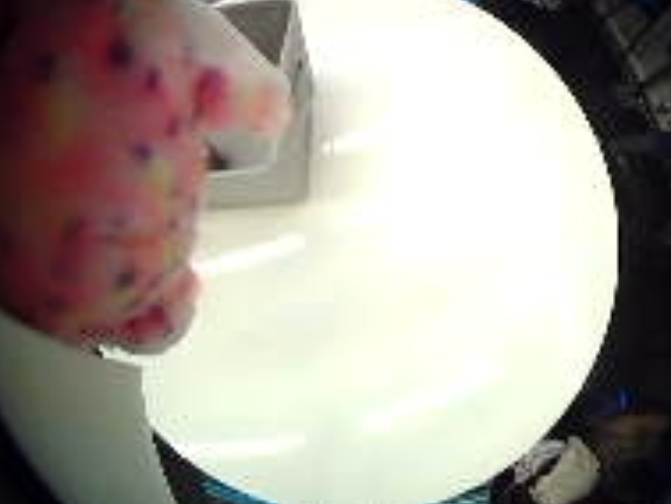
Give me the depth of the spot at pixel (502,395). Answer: 36.0 cm
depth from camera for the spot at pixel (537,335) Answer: 35.4 cm
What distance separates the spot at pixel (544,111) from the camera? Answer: 35.0 cm
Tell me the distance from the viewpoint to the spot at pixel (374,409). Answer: 38.3 cm
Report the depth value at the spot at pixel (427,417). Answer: 37.4 cm
